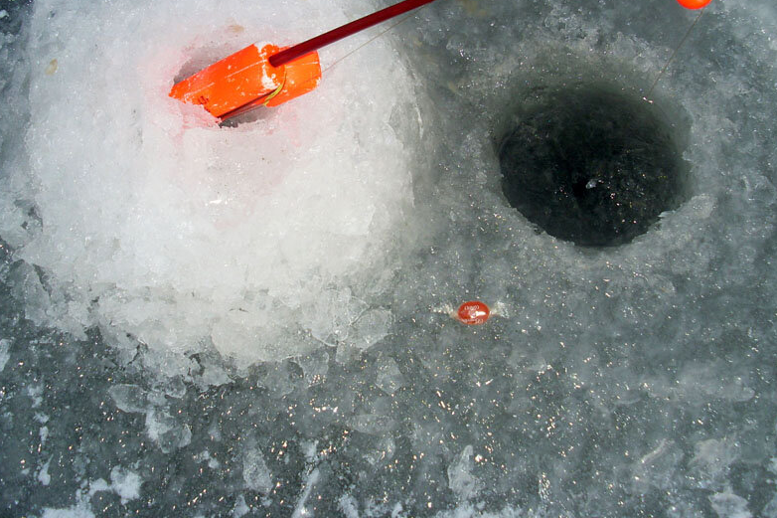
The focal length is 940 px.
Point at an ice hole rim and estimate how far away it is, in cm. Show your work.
Pixel: (583, 174)
Opposite edges: (502, 112), (691, 196)
Span in pixels = sqrt((691 - 502)**2 + (196 - 112)**2) = 207 px
Physical span ~ 20.9 cm
Distance = focal length * physical span / span in pixels = 940 * 20.9 / 207 = 94.9 cm
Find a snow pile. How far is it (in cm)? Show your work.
Pixel: (197, 179)
Opposite edges: (14, 56), (388, 266)
Span in pixels = sqrt((388 - 14)**2 + (266 - 56)**2) = 429 px
Physical span ~ 40.7 cm
Distance = focal length * physical span / span in pixels = 940 * 40.7 / 429 = 89.2 cm
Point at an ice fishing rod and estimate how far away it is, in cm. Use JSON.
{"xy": [304, 67], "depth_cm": 85.8}
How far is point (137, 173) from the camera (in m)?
0.875
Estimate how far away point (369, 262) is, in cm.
90.8
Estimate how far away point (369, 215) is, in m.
0.895
